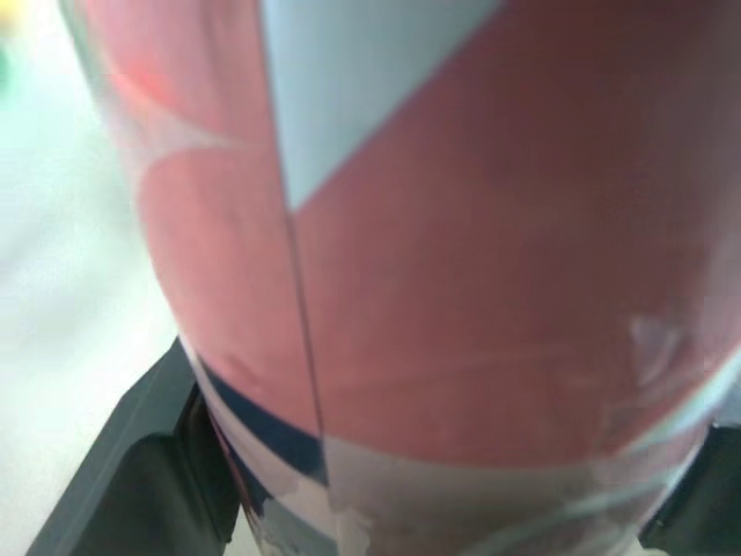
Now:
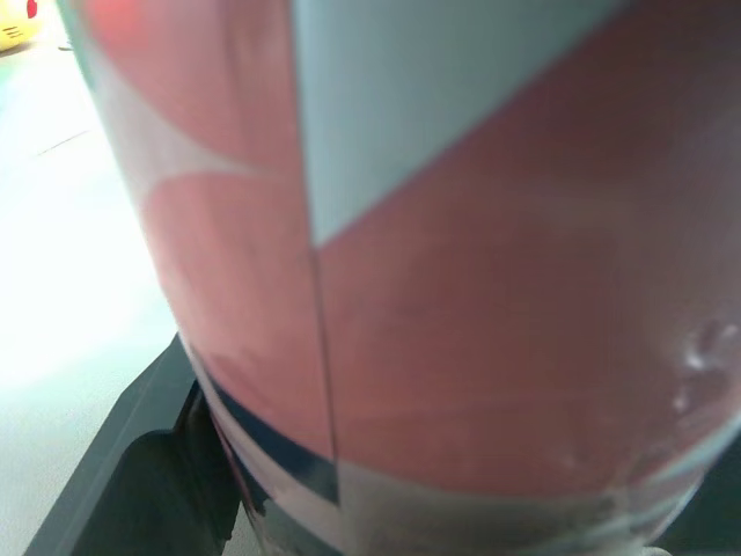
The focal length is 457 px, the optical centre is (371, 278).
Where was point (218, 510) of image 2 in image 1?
on the gripper
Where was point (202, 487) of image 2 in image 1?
on the gripper
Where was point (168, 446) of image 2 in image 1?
on the gripper
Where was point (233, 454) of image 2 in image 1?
on the gripper
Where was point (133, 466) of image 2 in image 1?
on the gripper
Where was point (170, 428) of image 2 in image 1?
on the gripper
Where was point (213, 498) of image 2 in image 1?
on the gripper
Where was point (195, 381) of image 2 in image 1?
on the gripper
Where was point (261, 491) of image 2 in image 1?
on the gripper
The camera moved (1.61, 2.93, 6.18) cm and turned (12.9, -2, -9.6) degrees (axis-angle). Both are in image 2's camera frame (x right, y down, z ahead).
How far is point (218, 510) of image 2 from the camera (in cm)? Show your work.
In image 1: it moves with the camera, so can't triangulate
Estimated depth ≈ 6.9 cm
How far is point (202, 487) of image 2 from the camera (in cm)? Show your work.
In image 1: it moves with the camera, so can't triangulate
Estimated depth ≈ 6.6 cm
